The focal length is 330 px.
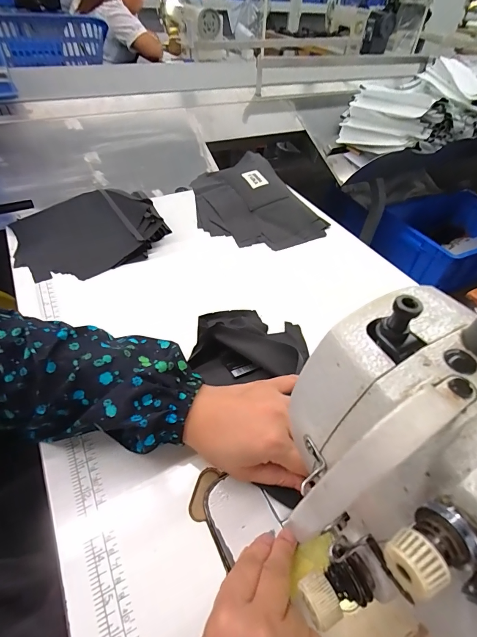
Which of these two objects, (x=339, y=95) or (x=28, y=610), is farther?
(x=339, y=95)

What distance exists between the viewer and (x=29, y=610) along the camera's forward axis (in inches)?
13.71

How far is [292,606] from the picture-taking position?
0.682ft

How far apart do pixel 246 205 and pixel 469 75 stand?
963 millimetres

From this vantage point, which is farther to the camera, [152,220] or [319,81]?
[319,81]

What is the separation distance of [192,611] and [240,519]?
0.225 feet

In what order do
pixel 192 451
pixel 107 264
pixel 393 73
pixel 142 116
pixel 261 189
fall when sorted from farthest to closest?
pixel 393 73 → pixel 142 116 → pixel 261 189 → pixel 107 264 → pixel 192 451

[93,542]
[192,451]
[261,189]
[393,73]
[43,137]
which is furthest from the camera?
[393,73]

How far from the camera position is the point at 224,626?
0.597ft

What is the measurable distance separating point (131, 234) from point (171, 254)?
6.9 centimetres

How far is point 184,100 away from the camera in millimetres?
899

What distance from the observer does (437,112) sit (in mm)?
861

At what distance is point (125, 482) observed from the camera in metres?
0.293

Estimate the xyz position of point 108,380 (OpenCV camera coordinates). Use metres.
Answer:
(-0.116, 0.055, 0.290)

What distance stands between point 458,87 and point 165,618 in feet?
4.409

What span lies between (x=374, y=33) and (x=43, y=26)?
181.7cm

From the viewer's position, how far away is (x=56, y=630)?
13.60 inches

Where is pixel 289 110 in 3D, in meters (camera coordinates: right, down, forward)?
(0.156, -0.637, 1.002)

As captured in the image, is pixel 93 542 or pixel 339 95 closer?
pixel 93 542

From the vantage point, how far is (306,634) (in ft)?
0.636

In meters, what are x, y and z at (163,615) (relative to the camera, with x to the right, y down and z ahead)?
(-0.054, 0.212, 0.233)

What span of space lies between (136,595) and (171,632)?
3.4 cm

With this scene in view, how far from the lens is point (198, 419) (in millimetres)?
285
